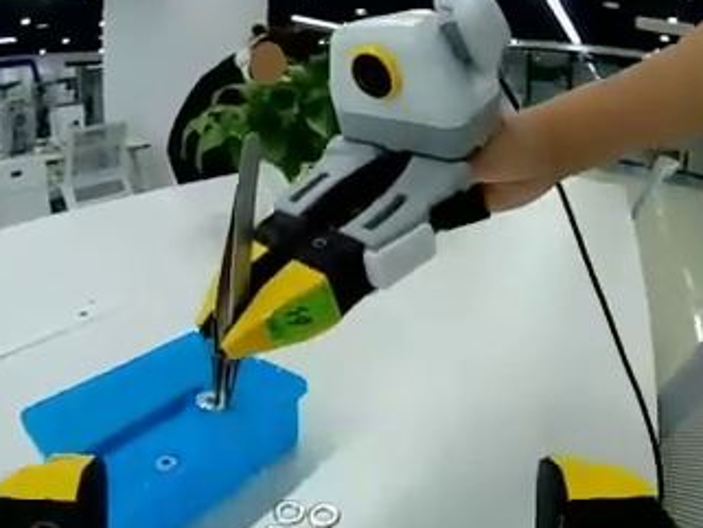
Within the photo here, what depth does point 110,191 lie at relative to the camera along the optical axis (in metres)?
2.67

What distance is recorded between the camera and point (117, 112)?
3.23 meters

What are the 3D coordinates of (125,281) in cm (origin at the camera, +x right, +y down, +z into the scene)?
(-31.4, 2.6, 59.2)

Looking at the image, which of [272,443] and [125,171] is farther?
[125,171]

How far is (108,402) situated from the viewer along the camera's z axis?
0.968ft

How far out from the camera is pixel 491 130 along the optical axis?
0.22m

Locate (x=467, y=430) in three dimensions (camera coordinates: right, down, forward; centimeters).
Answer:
(9.2, 12.9, 33.7)

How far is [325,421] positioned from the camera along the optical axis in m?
0.34

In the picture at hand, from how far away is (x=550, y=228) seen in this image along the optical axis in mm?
913

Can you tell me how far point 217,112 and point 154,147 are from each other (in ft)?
8.31

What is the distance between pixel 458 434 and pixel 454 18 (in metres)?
0.28

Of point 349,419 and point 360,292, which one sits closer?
point 360,292

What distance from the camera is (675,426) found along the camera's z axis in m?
0.33

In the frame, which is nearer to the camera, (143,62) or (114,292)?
(114,292)

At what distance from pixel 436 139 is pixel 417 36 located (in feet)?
0.16

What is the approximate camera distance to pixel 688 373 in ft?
1.13

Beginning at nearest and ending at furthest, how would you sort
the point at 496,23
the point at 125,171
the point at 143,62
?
1. the point at 496,23
2. the point at 125,171
3. the point at 143,62

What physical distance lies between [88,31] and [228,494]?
5995 millimetres

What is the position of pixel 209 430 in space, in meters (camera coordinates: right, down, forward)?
(-0.106, 0.126, 0.321)

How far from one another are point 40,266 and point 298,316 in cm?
65.4

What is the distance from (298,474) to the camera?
0.29m

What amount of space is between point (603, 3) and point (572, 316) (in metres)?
5.49

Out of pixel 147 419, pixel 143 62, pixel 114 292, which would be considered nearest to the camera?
pixel 147 419
